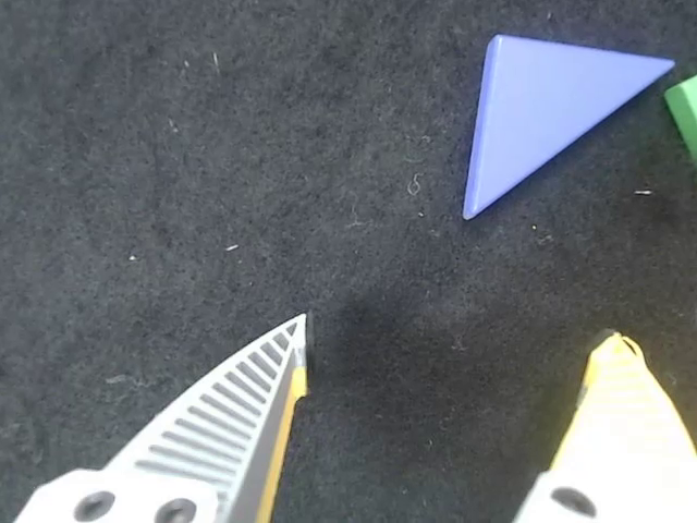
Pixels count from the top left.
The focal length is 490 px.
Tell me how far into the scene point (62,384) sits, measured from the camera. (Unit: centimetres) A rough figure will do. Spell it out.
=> fourteen centimetres
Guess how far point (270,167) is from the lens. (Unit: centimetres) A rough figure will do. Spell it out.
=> fourteen centimetres
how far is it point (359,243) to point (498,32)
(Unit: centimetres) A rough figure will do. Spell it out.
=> seven centimetres
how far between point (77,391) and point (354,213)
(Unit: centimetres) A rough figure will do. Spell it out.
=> nine centimetres
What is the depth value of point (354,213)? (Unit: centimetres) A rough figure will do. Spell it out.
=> fourteen centimetres
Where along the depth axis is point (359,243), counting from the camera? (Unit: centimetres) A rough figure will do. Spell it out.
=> fourteen centimetres
